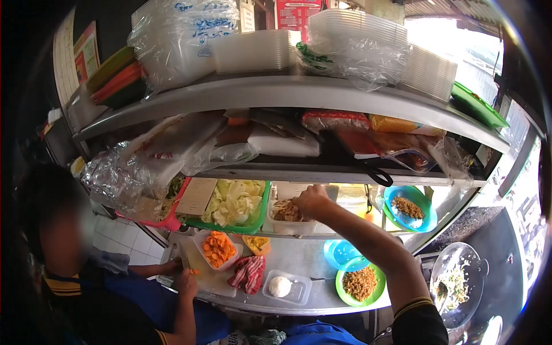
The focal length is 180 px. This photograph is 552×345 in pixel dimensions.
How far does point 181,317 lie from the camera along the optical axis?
1.156ft

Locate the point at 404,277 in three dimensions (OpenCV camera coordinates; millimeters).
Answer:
(222, 179, 229)

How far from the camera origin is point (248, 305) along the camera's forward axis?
0.564m

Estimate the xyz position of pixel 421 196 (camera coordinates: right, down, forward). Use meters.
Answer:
(0.486, 0.062, 0.477)

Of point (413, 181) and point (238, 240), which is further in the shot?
point (238, 240)

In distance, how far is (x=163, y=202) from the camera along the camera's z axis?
48.5 centimetres

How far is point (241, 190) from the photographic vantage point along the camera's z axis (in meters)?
0.466

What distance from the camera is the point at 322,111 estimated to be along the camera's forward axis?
0.280 m

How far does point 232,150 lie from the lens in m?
0.262

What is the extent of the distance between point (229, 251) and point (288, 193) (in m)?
0.379

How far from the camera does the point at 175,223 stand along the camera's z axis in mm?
426

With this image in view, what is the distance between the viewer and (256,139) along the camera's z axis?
0.275 meters

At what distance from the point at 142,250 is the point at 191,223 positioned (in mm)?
1700

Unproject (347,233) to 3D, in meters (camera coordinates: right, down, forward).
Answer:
(0.125, 0.106, 0.315)

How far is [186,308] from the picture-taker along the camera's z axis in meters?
0.393

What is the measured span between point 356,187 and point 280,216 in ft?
1.510

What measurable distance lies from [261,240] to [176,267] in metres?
0.410

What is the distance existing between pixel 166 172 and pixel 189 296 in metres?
0.505

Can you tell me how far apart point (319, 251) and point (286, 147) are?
1.928ft
